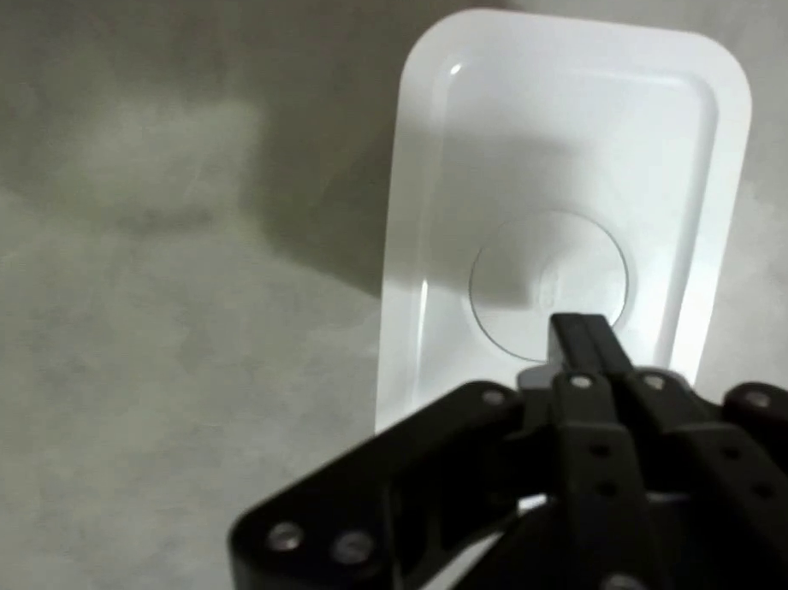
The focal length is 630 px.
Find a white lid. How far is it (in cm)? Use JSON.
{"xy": [573, 171], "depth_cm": 18.6}
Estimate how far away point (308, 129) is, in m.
0.338
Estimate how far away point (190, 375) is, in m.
0.379
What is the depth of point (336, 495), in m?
0.093
